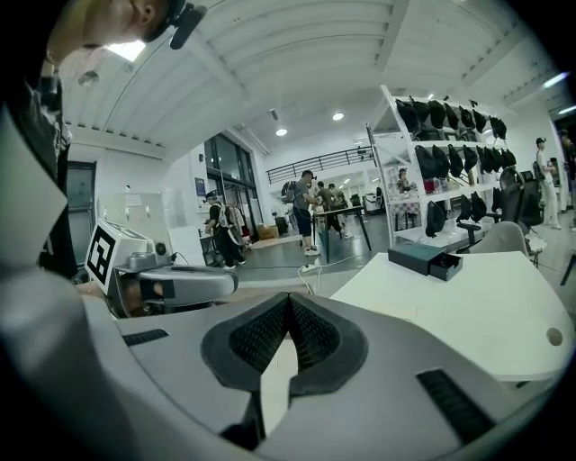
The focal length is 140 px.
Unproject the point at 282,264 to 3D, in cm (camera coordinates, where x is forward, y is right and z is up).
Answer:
(237.9, -14.1, -65.8)

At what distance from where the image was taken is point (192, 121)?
4.850 feet

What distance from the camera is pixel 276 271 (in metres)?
2.100

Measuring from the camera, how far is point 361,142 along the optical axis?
5.730m

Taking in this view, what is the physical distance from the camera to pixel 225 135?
174.43 inches

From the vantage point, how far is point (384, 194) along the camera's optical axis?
1314 mm

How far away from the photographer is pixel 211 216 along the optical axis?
2.407 metres

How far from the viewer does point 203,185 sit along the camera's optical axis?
2984 millimetres

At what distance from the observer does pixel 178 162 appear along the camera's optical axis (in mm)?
2294

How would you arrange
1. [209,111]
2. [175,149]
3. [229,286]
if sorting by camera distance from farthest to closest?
[175,149] > [209,111] > [229,286]

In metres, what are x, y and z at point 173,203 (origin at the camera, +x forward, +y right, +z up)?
(1.998, -2.098, 0.421)

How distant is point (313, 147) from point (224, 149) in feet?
12.789

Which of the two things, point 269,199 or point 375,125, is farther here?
point 269,199

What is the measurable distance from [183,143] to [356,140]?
709.4 cm

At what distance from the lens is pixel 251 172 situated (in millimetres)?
5763

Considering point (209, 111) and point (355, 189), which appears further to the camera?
point (355, 189)

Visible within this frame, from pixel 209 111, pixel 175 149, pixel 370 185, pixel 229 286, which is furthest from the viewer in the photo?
pixel 370 185

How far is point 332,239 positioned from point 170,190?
360.1 centimetres

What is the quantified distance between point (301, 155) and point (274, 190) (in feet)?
6.799

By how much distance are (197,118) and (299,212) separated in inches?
88.01

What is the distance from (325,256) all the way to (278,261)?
0.886 metres

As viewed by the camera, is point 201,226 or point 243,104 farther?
point 201,226

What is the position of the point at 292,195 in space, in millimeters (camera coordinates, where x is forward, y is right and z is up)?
(2368, 35, 556)
